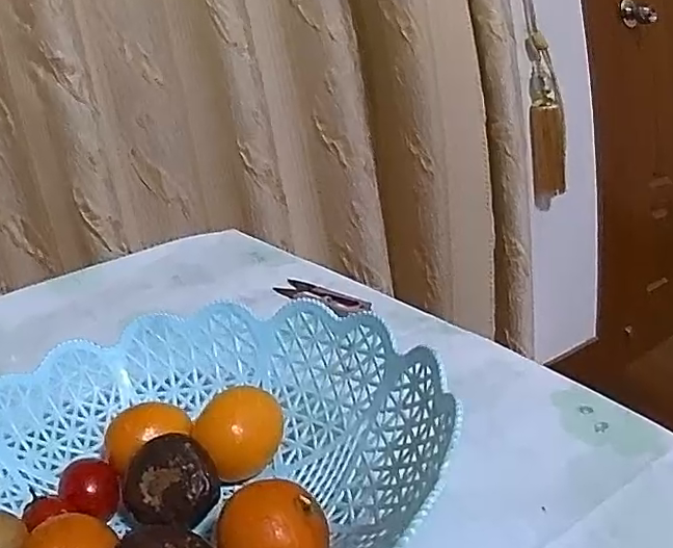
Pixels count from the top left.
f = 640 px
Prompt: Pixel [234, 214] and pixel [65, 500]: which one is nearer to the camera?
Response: pixel [65, 500]

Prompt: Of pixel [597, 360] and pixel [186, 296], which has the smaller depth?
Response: pixel [186, 296]

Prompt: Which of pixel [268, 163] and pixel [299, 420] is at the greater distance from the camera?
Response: pixel [268, 163]

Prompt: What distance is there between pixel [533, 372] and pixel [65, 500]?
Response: 9.2 inches

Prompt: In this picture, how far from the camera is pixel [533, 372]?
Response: 12.6 inches

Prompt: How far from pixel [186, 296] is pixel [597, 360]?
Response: 54.7 inches

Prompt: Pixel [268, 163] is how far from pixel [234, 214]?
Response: 3.5 inches

